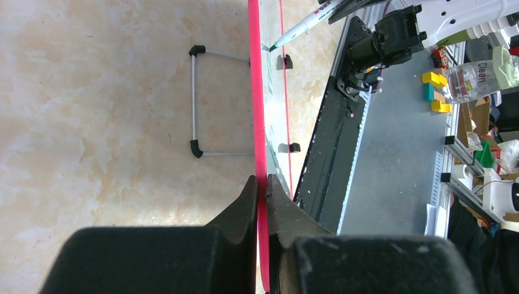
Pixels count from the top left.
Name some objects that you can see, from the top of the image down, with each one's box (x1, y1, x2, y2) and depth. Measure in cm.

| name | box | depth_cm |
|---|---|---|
| clear plastic bottle | [446, 47, 519, 104] | 80.5 |
| yellow block | [422, 72, 447, 89] | 78.0 |
| teal block | [424, 83, 434, 102] | 76.7 |
| cardboard box | [457, 96, 491, 147] | 102.0 |
| yellow block | [431, 100, 452, 113] | 78.4 |
| white plastic bag | [467, 132, 483, 151] | 93.7 |
| green plastic object | [475, 141, 494, 168] | 93.8 |

